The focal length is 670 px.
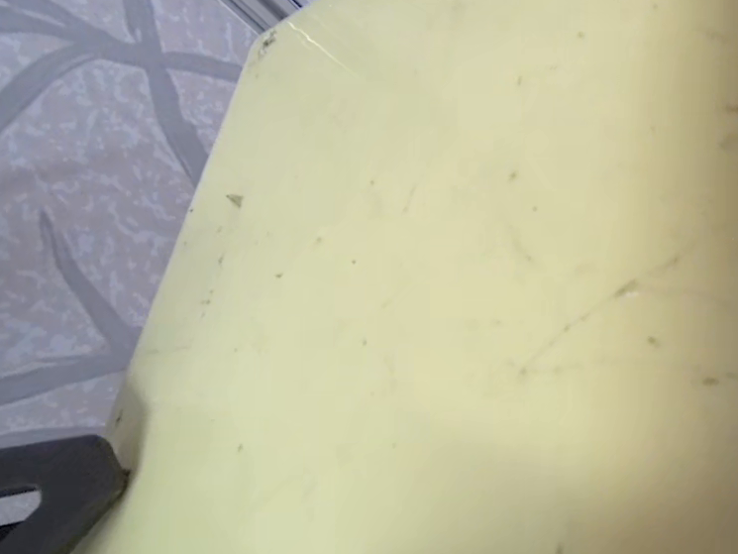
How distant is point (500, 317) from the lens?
0.105 metres

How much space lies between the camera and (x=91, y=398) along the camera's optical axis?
2.014 feet

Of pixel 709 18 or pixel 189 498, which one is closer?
pixel 709 18

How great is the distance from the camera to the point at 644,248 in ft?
0.297

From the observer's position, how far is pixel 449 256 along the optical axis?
12.2cm

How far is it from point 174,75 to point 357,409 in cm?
55.3

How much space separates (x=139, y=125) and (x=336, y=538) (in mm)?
552

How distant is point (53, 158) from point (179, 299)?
424 millimetres

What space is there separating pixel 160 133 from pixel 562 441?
0.584 meters

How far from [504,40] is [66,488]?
0.468 feet

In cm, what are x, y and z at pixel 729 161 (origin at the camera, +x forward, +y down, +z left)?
(9.1, -1.7, -5.3)

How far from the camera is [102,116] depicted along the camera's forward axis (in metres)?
0.607

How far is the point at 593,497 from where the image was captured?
79mm

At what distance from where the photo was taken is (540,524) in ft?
0.272

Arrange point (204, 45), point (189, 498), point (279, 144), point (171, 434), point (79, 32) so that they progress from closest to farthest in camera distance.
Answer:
1. point (189, 498)
2. point (171, 434)
3. point (279, 144)
4. point (79, 32)
5. point (204, 45)

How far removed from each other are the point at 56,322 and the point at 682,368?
0.584 metres

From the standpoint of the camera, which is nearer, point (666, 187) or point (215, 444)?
point (666, 187)

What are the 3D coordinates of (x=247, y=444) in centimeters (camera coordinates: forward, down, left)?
(15.0, 3.3, 2.3)

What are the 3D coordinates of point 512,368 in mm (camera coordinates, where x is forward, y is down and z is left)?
(98, 13, -22)

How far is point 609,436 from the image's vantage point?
3.19 inches

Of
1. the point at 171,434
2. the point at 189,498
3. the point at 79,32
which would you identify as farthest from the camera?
the point at 79,32

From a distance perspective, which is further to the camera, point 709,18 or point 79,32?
point 79,32

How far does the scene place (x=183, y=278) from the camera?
0.222 metres
